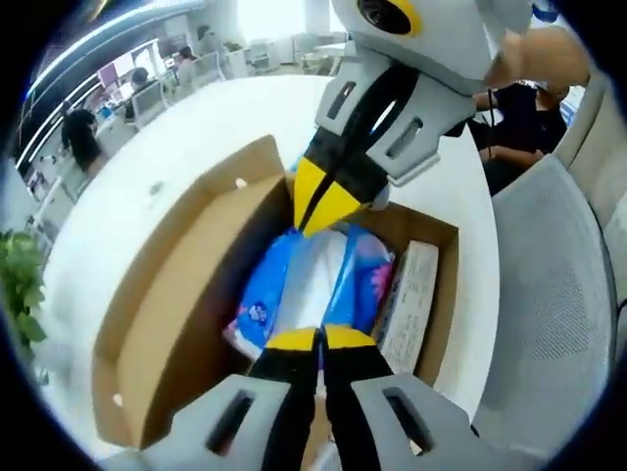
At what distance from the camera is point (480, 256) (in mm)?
216

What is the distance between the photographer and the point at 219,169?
224mm

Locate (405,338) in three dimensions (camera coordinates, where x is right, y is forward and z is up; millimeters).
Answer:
(57, 119, -70)

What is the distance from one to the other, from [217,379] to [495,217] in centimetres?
44.9

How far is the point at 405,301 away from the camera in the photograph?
134 millimetres

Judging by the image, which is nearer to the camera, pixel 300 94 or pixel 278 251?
pixel 278 251

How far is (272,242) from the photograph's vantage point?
0.162 meters

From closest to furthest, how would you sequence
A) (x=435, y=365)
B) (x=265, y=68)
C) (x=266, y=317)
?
(x=435, y=365) → (x=266, y=317) → (x=265, y=68)

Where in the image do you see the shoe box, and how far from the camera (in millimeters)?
[185, 323], 106 millimeters

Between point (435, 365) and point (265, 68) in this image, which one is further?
point (265, 68)

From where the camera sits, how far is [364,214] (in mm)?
169

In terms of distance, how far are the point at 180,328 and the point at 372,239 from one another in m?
0.160

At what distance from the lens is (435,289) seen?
0.141 m

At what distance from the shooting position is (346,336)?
0.090 metres

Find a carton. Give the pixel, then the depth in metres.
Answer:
(411, 304), 0.132 metres

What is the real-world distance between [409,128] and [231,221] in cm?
14.9

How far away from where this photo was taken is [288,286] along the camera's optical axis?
0.144 metres

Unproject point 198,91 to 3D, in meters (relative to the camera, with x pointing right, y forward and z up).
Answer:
(-0.620, 0.723, 0.716)

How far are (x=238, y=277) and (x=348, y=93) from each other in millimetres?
148
